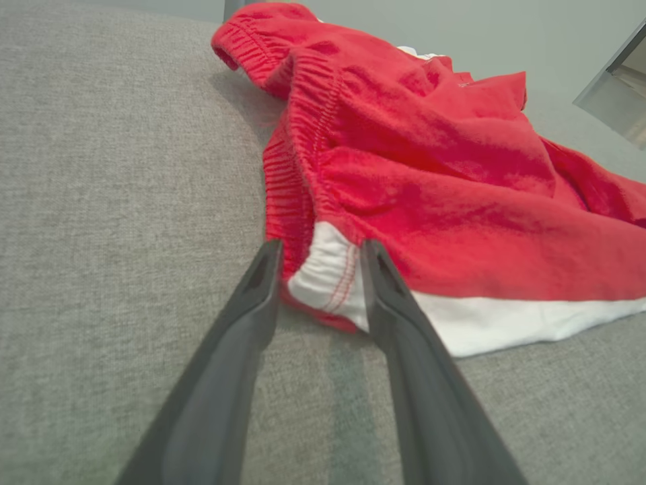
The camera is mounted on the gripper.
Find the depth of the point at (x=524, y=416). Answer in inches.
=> 4.7 in.
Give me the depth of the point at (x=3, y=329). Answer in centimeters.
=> 8.1 cm.
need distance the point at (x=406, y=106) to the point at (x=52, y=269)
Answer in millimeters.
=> 143 mm.
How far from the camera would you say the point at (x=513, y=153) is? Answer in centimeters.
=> 15.9 cm.
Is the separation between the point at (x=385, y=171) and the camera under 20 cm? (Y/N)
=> Y.
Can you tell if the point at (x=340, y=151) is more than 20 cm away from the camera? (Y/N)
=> N.
